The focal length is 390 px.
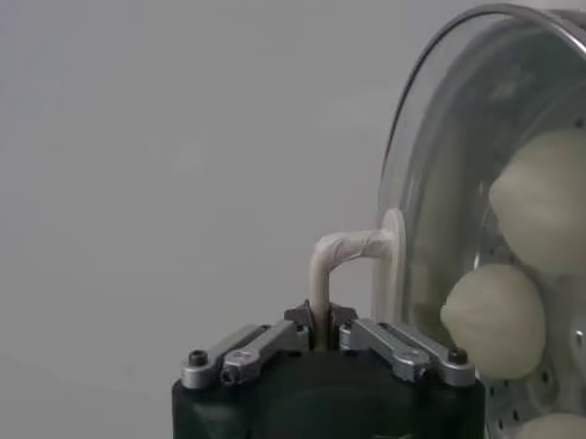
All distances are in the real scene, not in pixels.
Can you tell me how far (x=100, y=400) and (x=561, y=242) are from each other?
0.528m

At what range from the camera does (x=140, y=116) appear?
489 mm

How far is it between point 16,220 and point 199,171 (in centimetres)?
23.6

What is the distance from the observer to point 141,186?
19.33 inches

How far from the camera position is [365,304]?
50.0 centimetres

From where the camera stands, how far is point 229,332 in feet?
1.631

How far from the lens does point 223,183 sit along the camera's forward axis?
0.493 metres

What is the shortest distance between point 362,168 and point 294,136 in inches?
3.71

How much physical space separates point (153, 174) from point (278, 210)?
163 mm

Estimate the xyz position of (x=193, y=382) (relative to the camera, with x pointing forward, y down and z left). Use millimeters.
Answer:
(145, 60, 37)

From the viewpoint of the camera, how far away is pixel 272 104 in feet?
1.611

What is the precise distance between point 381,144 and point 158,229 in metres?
0.300

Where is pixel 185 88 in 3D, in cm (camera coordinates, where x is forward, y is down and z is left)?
(48.9, -16.3, 13.4)

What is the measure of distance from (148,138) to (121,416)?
352mm

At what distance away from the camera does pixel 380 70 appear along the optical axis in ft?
1.610

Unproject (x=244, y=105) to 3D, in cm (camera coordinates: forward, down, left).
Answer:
(49.1, -14.2, 6.1)

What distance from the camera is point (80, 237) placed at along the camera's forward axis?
1.604 ft

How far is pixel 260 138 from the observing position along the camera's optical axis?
492 mm
